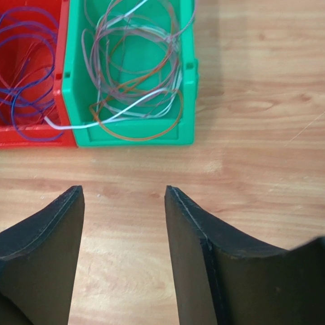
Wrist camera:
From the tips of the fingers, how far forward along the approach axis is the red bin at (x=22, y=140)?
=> approximately 14.0 centimeters
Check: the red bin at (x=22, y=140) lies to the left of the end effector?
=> yes
